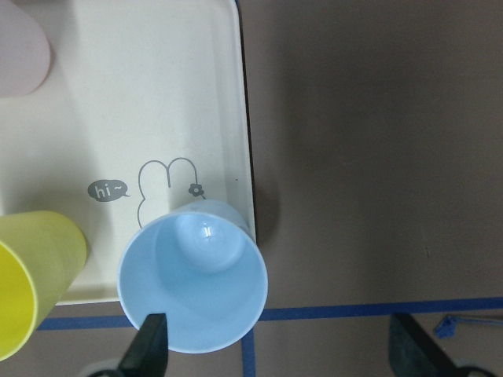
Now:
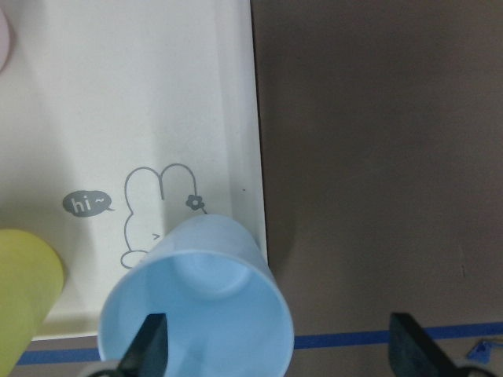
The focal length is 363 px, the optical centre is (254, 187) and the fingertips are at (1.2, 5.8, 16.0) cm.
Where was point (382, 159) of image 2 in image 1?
[352, 155]
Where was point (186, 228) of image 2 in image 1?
[187, 207]
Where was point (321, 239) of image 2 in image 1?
[301, 222]
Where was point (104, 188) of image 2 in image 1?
[121, 177]
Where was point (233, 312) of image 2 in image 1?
[226, 280]
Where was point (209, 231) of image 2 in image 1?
[206, 213]
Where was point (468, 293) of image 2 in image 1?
[433, 272]
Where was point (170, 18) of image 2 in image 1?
[177, 40]
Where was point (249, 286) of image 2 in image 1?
[240, 260]
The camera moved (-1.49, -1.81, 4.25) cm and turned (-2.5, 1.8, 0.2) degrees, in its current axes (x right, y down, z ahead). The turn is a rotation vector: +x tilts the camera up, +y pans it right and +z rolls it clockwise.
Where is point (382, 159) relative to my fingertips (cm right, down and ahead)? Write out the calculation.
Same point in image 1: (352, 155)
Lens distortion: small
With the camera's turn undone = (352, 155) rotated by (2.5, -1.8, -0.2) degrees = (340, 139)
Disparity in x = 340 - 382 = -42 px
Pixels from centre = 340 - 254 = 86 px
Depth = (focal length · move right - pixels from centre · move ahead) / disparity = (363 · (-1.49) - 86 · 4.25) / (-42) = (-540.87 - 365.5) / (-42) = -906.37 / (-42) = 21.6 cm
Right of the camera = (x - centre x) · depth / focal length = (382 - 254) · 21.6 / 363 = 7.6 cm
Down from the camera = (y - centre y) · depth / focal length = (159 - 187) · 21.6 / 363 = -1.7 cm
From the fingertips = (right, down, depth) - fingertips = (7.6, -1.7, 21.6) - (1.2, 5.8, 16.0) = (6.4, -7.5, 5.6) cm
Is that point where the fingertips would close? no
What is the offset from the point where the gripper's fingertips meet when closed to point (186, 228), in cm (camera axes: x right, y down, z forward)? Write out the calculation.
Same point in image 1: (187, 207)
Lens distortion: small
With the camera's turn undone = (187, 207) rotated by (2.5, -1.8, -0.2) degrees = (175, 191)
Disparity in y = 191 - 228 = -37 px
Pixels from centre = 191 - 187 = 4 px
Depth = (focal length · move down - pixels from centre · move ahead) / disparity = (363 · (-1.81) - 4 · 4.25) / (-37) = (-657.03 - 17) / (-37) = -674.03 / (-37) = 18.2 cm
Right of the camera = (x - centre x) · depth / focal length = (186 - 254) · 18.2 / 363 = -3.4 cm
Down from the camera = (y - centre y) · depth / focal length = (228 - 187) · 18.2 / 363 = 2.1 cm
From the fingertips = (right, down, depth) - fingertips = (-3.4, 2.1, 18.2) - (1.2, 5.8, 16.0) = (-4.6, -3.7, 2.2) cm
Is that point where the fingertips would close? no
